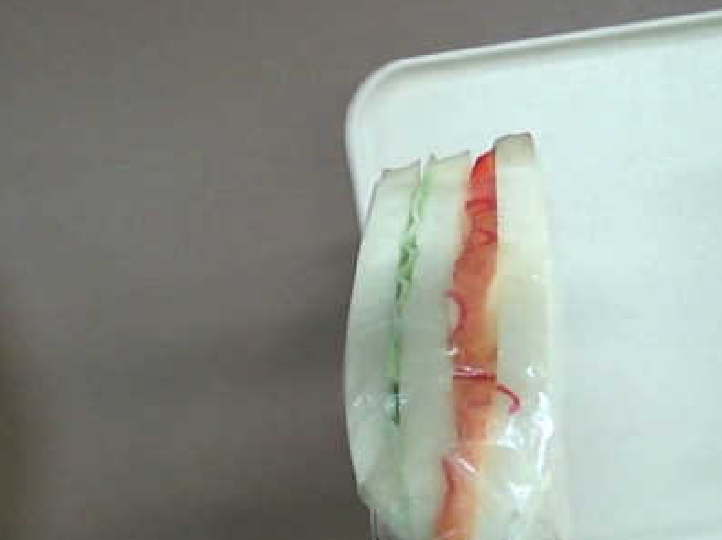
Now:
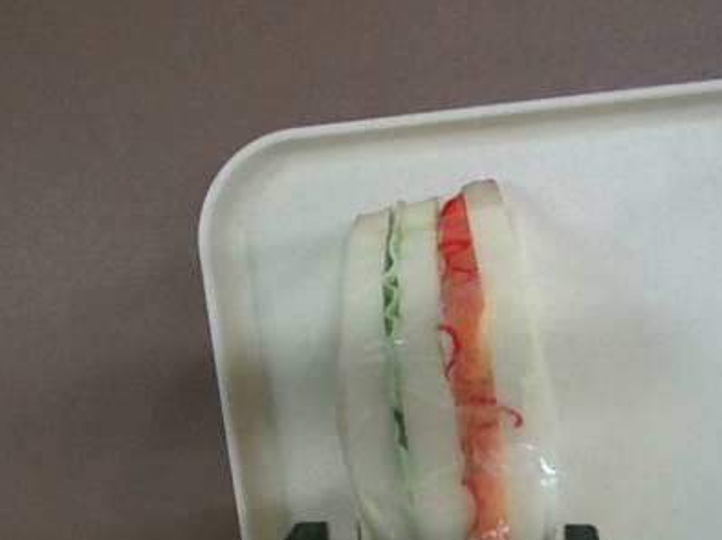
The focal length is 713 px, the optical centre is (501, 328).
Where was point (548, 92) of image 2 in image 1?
[578, 27]
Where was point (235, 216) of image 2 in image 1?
[368, 121]
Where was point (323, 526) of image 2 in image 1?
on the gripper
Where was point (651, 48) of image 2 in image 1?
out of view
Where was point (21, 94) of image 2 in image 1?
[217, 42]
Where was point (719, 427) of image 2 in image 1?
[697, 252]
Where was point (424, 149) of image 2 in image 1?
[495, 69]
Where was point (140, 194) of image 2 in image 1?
[301, 109]
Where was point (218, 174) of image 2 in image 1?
[357, 92]
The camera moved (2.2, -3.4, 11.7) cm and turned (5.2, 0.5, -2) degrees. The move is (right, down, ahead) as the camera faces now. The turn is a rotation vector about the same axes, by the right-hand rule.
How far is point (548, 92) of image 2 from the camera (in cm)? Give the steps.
In image 1: (578, 27)
Lens distortion: small
With the camera's turn undone = (578, 27) rotated by (-5.2, -0.5, 2) degrees = (578, 103)
Shift in x = 578 - 548 = 30 px
Pixels from centre = 578 - 501 = 77 px
Depth = (focal length * move right - pixels from centre * move ahead) / shift = (713 * 2.2 - 77 * 11.7) / 30 = (1568.6 - 900.9) / 30 = 667.7 / 30 = 22.3 cm
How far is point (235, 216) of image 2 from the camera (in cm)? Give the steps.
In image 1: (368, 121)
Lens distortion: small
With the camera's turn undone = (368, 121) rotated by (-5.2, -0.5, 2) degrees = (371, 185)
Shift in x = 371 - 235 = 136 px
Pixels from centre = 371 - 501 = -130 px
Depth = (focal length * move right - pixels from centre * move ahead) / shift = (713 * 2.2 - (-130) * 11.7) / 136 = (1568.6 - (-1521)) / 136 = 3089.6 / 136 = 22.7 cm
